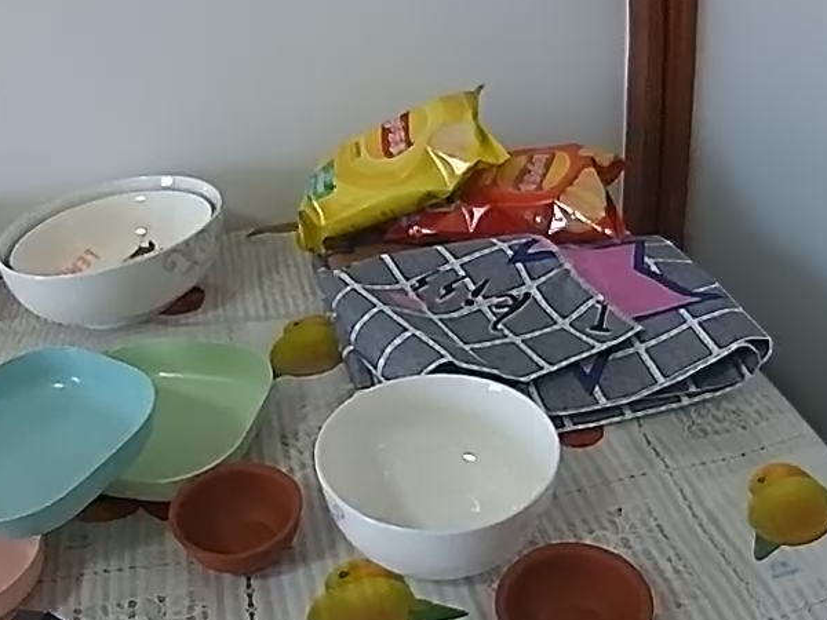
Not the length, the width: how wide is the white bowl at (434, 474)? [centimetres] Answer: Maybe 11.9 centimetres.
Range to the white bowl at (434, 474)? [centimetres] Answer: Its depth is about 46.0 centimetres.
